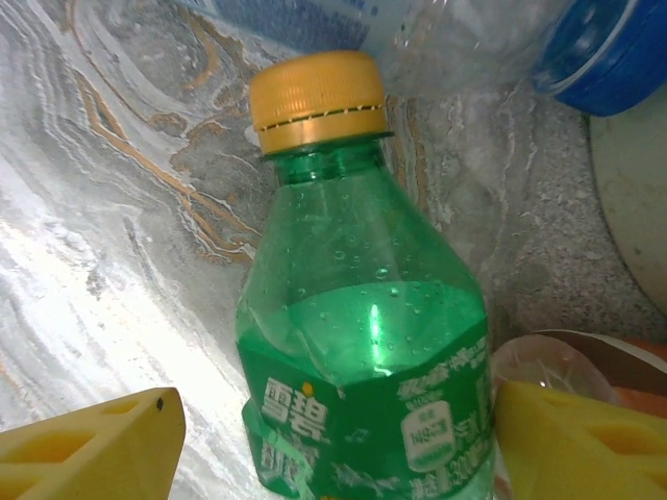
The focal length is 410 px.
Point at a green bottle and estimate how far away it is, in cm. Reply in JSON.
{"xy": [365, 344], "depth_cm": 7.8}
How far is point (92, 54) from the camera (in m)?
0.113
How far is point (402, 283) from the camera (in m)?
0.083
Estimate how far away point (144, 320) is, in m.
0.129
